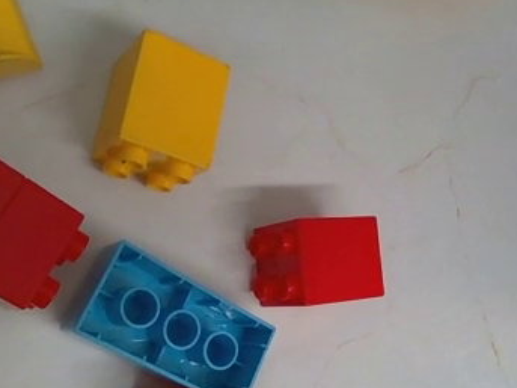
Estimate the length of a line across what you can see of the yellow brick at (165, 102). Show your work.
Actual span ≈ 4.9 cm
Endpoints: (145, 181), (180, 44)
Span in pixels = √((180 − 145)² + (181 − 44)²) = 141 px
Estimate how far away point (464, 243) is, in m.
0.308
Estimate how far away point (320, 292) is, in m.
0.214
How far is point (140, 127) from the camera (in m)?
0.183
